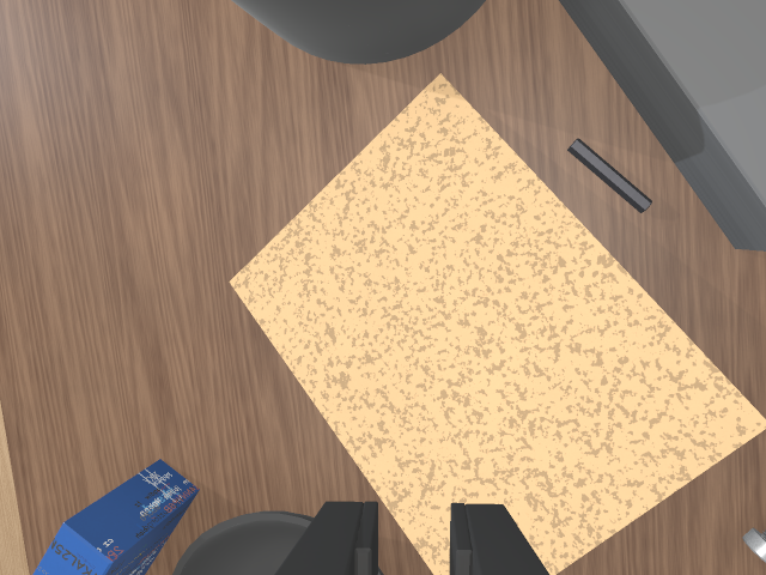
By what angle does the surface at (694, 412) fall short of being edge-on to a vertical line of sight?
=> 78 deg
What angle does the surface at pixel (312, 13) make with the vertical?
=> 1 deg
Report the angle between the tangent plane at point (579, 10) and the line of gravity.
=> 0 deg
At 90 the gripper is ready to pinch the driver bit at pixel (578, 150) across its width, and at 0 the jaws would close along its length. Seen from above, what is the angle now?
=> 40 deg
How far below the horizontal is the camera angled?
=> 75 deg
